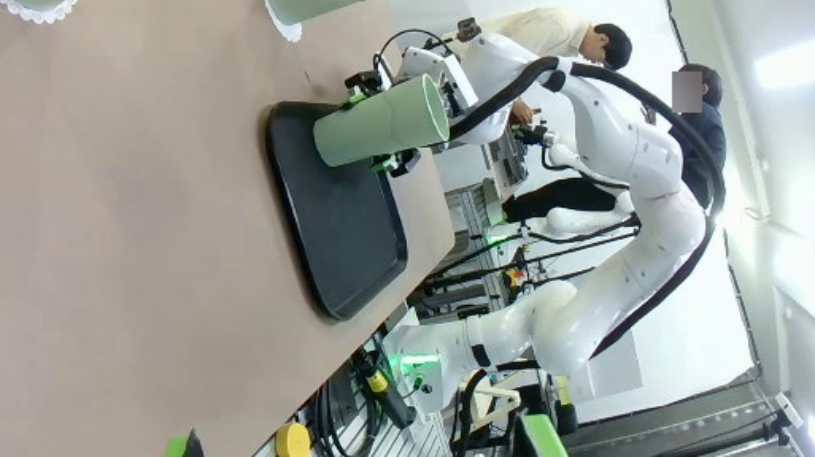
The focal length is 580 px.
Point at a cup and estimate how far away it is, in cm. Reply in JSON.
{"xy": [397, 119], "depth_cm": 66.0}
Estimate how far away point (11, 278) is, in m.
0.289
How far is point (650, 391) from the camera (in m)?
3.470
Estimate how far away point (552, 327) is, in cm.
100.9
